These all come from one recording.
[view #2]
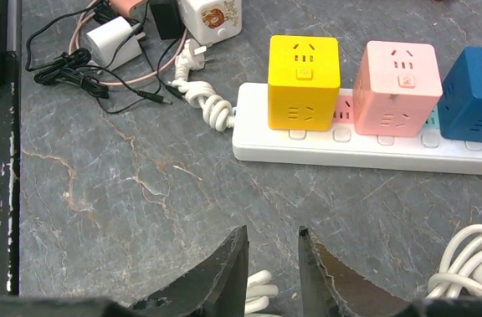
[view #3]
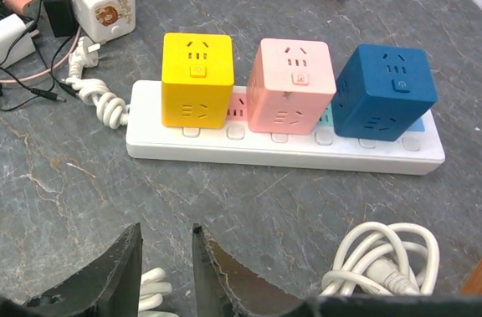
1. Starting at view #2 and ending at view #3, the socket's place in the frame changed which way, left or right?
left
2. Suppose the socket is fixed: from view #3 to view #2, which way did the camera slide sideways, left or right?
left
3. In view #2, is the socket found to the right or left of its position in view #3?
right
